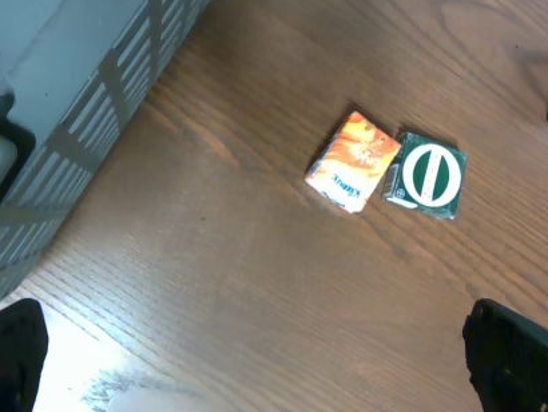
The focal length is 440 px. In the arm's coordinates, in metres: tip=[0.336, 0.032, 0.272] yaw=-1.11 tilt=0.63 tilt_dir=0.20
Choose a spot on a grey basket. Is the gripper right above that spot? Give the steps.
Grey basket: pixel (119, 10)
Spot straight below the gripper: (187, 261)
Gap right in the picture ≈ -0.042 m
Gap up in the picture ≈ 0.113 m
Picture right, in the arm's axes = (cos(yaw), sin(yaw)) = (cos(-1.11), sin(-1.11)) = (0.445, -0.896)
Picture up, in the arm's axes = (-sin(yaw), cos(yaw)) = (0.896, 0.445)
Move = gap right * picture right + gap up * picture up = -0.042 * (0.445, -0.896) + 0.113 * (0.896, 0.445) = (0.083, 0.088) m
Goal = tip + move = (0.336, 0.032) + (0.083, 0.088) = (0.419, 0.120) m
Length of the move = sqrt(0.083^2 + 0.088^2) = 0.121 m
Lined up (within 0.02 m)? 0.121 >= 0.02, so no
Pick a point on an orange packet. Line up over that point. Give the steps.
Orange packet: pixel (353, 162)
Spot straight below the gripper: (187, 261)
Gap right in the picture ≈ 0.135 m
Gap up in the picture ≈ 0.085 m
Picture right, in the arm's axes = (cos(yaw), sin(yaw)) = (cos(-1.11), sin(-1.11)) = (0.445, -0.896)
Picture up, in the arm's axes = (-sin(yaw), cos(yaw)) = (0.896, 0.445)
Move = gap right * picture right + gap up * picture up = 0.135 * (0.445, -0.896) + 0.085 * (0.896, 0.445) = (0.136, -0.083) m
Goal = tip + move = (0.336, 0.032) + (0.136, -0.083) = (0.472, -0.051) m
Length of the move = sqrt(0.136^2 + (-0.083)^2) = 0.159 m
Lined up before the move (within 0.02 m)? 0.159 >= 0.02, so no
